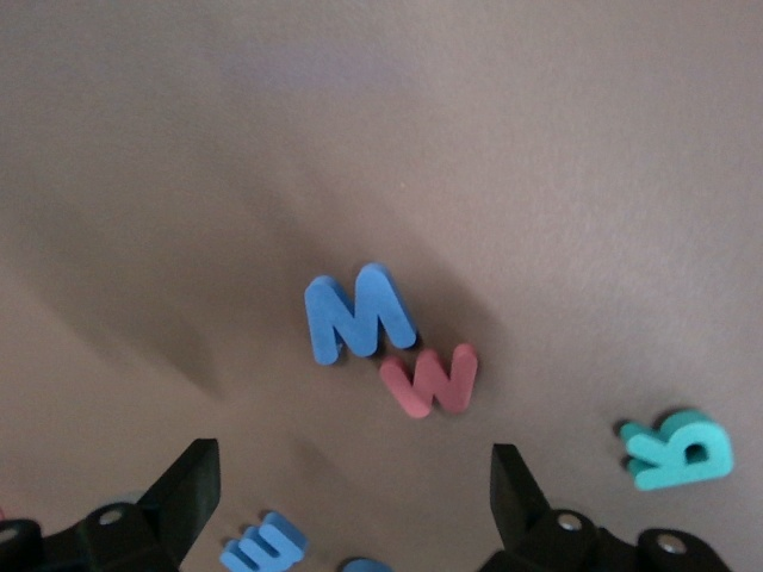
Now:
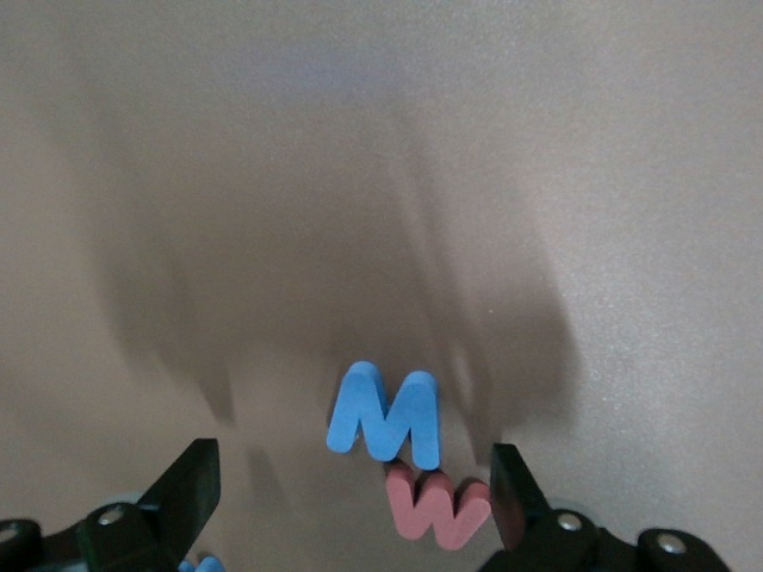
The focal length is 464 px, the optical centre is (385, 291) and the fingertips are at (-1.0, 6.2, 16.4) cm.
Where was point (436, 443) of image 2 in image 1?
[406, 320]
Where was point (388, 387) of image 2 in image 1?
[346, 289]
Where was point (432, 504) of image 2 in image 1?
[426, 377]
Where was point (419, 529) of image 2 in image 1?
[425, 405]
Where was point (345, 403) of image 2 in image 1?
[315, 317]
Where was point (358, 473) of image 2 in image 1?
[356, 379]
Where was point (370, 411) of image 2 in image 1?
[339, 314]
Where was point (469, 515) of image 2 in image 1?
[461, 372]
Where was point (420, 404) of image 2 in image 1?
[377, 290]
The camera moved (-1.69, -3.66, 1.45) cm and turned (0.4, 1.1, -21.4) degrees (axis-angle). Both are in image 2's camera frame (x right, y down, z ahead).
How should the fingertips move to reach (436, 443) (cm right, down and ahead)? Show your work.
In image 1: (406, 320)
Lens distortion: small
With the camera's turn undone = (406, 320) rotated by (-0.4, -1.1, 21.4) degrees = (385, 327)
Disparity in y = 327 - 443 = -116 px
Pixels from centre = 327 - 291 = 36 px
Depth = (focal length · move down - pixels from centre · move ahead) / disparity = (464 · (-3.66) - 36 · 1.45) / (-116) = (-1698.24 - 52.2) / (-116) = -1750.44 / (-116) = 15.1 cm
Right of the camera = (x - centre x) · depth / focal length = (436 - 385) · 15.1 / 464 = 1.7 cm
Down from the camera = (y - centre y) · depth / focal length = (443 - 291) · 15.1 / 464 = 4.9 cm
Offset = (right, down, depth) - fingertips = (1.7, 4.9, 15.1) - (-1.0, 6.2, 16.4) = (2.7, -1.3, -1.3) cm
Between the fingers? maybe
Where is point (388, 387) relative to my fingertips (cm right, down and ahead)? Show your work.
In image 1: (346, 289)
Lens distortion: small
With the camera's turn undone = (346, 289) rotated by (-0.4, -1.1, 21.4) degrees = (340, 276)
Disparity in y = 276 - 387 = -111 px
Pixels from centre = 276 - 291 = -15 px
Depth = (focal length · move down - pixels from centre · move ahead) / disparity = (464 · (-3.66) - (-15) · 1.45) / (-111) = (-1698.24 - (-21.75)) / (-111) = -1676.49 / (-111) = 15.1 cm
Right of the camera = (x - centre x) · depth / focal length = (388 - 385) · 15.1 / 464 = 0.1 cm
Down from the camera = (y - centre y) · depth / focal length = (387 - 291) · 15.1 / 464 = 3.1 cm
Offset = (right, down, depth) - fingertips = (0.1, 3.1, 15.1) - (-1.0, 6.2, 16.4) = (1.1, -3.1, -1.3) cm
Between the fingers? no
